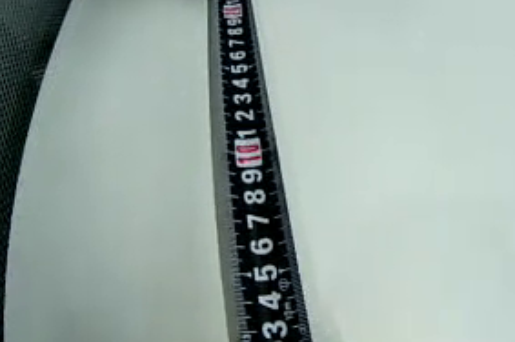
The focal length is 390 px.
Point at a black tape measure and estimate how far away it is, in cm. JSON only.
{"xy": [259, 262], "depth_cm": 13.5}
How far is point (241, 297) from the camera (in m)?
0.13
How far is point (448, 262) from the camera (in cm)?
14.3
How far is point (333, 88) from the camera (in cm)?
18.8
